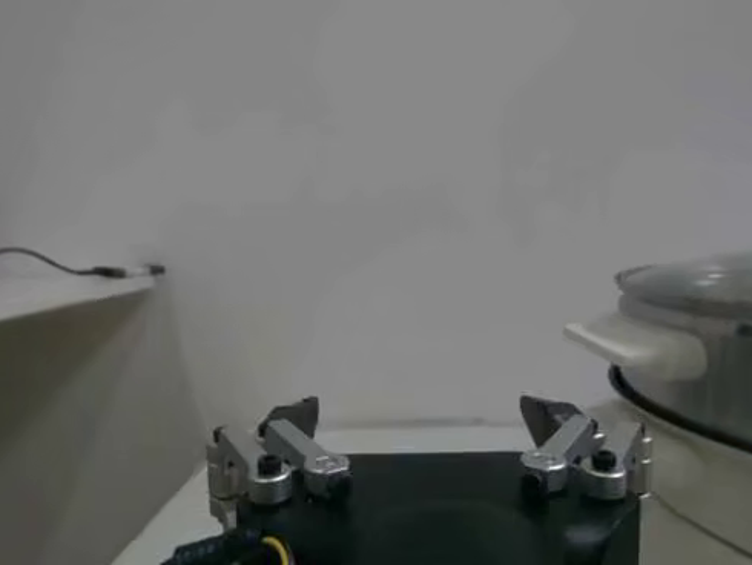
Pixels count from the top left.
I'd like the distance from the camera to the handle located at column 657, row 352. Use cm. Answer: ~25.5 cm
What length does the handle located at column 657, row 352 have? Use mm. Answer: ~81 mm
